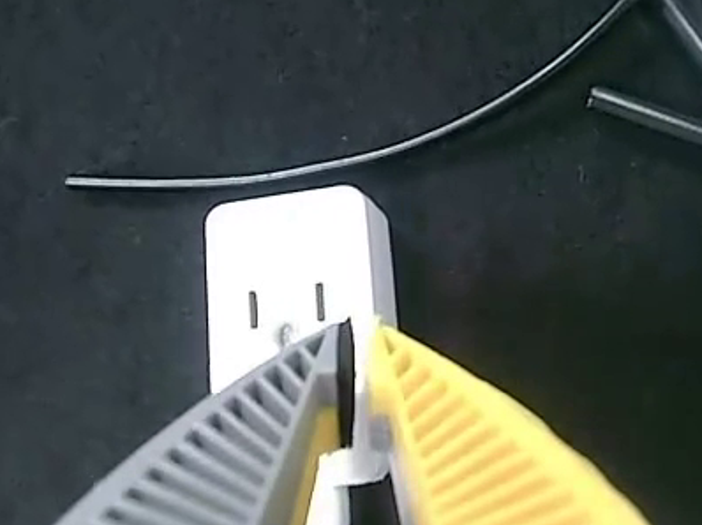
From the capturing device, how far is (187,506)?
8.9 centimetres

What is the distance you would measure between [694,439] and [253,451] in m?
0.083

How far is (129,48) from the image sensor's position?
0.543 feet

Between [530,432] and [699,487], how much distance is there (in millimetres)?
58

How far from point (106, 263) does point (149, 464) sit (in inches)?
2.91

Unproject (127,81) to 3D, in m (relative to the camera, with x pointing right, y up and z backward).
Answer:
(-0.046, 0.037, -0.165)

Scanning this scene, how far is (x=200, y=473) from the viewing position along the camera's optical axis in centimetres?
9.4

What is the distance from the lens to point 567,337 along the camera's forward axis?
0.475 ft

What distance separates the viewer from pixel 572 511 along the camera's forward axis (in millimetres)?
86

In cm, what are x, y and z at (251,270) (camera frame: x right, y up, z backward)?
(-1.7, -0.1, -13.6)

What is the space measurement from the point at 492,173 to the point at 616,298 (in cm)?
3.2

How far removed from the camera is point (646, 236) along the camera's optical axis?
0.474 feet

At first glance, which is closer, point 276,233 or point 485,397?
point 485,397

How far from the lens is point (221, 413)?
0.336ft

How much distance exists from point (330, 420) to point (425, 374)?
1.5 cm

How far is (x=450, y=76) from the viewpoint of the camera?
0.154 meters

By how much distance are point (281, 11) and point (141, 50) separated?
0.030 m

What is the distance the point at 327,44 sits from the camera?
159 mm

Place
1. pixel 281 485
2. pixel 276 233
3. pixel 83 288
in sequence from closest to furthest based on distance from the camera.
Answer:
pixel 281 485 → pixel 276 233 → pixel 83 288

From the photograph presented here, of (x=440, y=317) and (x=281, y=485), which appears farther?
(x=440, y=317)

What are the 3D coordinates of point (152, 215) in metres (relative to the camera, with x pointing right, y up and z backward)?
(-0.039, 0.009, -0.161)

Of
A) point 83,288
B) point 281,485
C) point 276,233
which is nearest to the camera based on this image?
point 281,485
